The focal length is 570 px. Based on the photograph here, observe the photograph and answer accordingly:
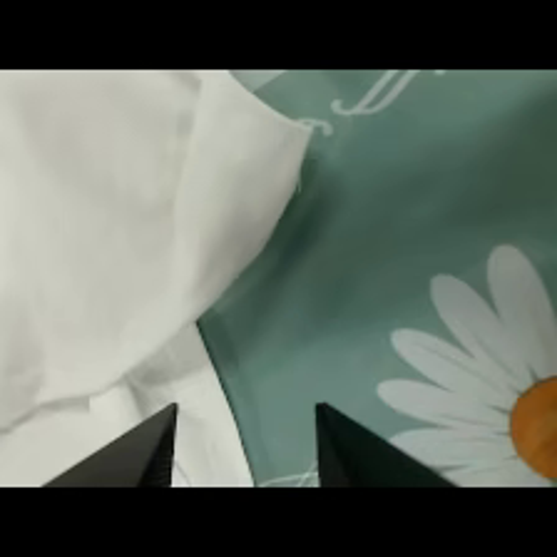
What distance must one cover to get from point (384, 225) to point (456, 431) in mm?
78

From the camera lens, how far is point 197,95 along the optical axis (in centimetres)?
20.2

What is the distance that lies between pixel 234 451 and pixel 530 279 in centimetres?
14.3

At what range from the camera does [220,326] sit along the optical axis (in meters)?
0.235

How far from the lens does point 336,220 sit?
19.3cm

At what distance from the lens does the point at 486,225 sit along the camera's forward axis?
17.2cm

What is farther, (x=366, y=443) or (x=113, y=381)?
(x=113, y=381)

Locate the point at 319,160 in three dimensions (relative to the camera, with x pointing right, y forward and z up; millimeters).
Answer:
(26, 190, 50)

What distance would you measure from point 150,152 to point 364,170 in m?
0.085

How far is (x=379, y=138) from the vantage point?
17.8 cm

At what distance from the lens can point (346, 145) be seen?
0.601 ft

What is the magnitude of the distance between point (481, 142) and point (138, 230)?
0.134 metres

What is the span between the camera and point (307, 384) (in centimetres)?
22.4

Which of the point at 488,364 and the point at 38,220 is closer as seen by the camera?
the point at 488,364

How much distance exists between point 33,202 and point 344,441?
18.1cm

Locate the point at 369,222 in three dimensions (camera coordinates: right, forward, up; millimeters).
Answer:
(42, 188, 29)

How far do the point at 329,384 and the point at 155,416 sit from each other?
0.241ft

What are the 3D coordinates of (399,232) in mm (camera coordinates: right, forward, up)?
(51, 185, 25)

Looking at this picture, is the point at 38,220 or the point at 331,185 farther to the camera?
the point at 38,220

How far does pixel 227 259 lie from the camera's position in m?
0.216

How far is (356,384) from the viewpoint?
0.213m
